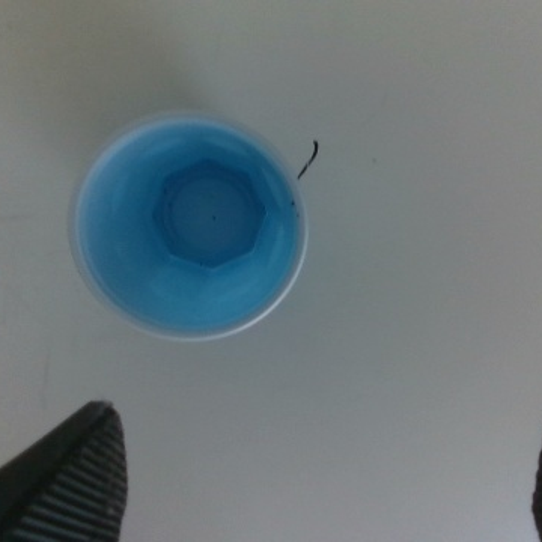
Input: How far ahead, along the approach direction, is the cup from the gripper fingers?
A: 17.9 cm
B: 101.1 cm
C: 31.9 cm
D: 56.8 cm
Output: A
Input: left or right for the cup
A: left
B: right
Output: A
